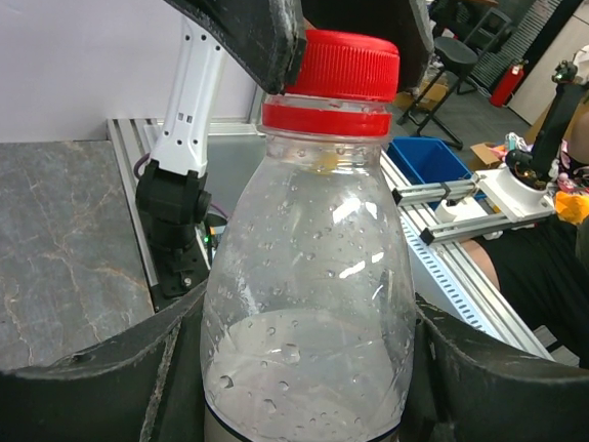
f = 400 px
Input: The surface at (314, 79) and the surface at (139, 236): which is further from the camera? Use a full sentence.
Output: Of the surface at (314, 79) and the surface at (139, 236), the one farther from the camera is the surface at (139, 236).
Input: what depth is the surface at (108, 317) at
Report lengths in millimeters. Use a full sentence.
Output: The surface at (108, 317) sits 503 millimetres from the camera.
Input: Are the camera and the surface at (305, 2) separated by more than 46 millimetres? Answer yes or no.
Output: yes
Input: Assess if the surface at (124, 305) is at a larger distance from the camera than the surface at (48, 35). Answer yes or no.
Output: no
